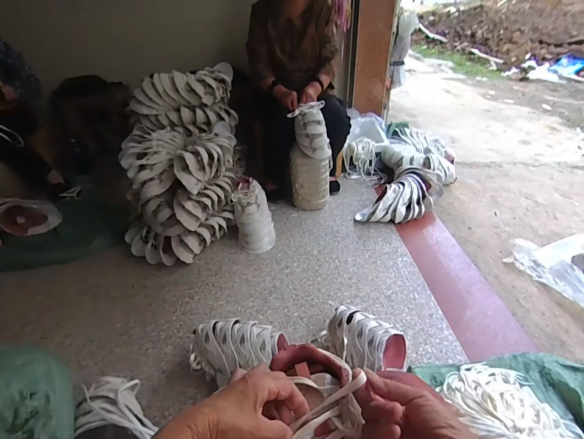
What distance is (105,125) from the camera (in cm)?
206.9

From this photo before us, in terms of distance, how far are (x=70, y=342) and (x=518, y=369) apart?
1.329 metres

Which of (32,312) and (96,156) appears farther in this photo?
(96,156)

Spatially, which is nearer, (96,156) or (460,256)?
(460,256)

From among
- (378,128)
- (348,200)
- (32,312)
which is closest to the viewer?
(32,312)

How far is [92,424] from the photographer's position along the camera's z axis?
2.288 feet

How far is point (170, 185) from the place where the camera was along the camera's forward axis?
3.959 feet

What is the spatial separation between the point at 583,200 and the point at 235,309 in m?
2.055

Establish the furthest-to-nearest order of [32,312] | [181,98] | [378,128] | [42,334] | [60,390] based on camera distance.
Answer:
[378,128]
[181,98]
[32,312]
[42,334]
[60,390]

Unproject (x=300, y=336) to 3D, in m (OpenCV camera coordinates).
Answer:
(0.026, 0.365, 1.002)

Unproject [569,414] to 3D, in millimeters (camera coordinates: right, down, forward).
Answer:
(685, 481, 789)

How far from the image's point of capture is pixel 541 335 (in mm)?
1009

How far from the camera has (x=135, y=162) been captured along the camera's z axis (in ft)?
3.883

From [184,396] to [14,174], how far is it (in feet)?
4.838

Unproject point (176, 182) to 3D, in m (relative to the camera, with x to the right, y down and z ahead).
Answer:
(-0.447, -0.143, 1.237)

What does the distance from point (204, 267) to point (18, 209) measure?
94.5 centimetres

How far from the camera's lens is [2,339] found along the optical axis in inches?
39.81

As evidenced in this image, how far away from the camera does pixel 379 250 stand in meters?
1.302

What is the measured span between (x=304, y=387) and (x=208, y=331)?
542 millimetres

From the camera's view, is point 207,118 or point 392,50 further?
point 392,50

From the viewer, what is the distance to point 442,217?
1481 millimetres

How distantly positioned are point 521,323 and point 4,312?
176.6 centimetres

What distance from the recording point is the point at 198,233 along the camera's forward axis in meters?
1.271
